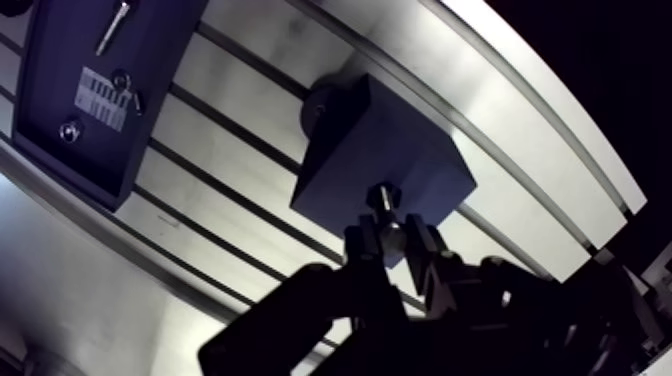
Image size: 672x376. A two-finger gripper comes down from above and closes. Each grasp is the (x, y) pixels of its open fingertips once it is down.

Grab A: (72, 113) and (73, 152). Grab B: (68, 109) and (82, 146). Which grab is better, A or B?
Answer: B

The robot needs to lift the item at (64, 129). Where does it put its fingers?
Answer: [[49, 116], [97, 143]]

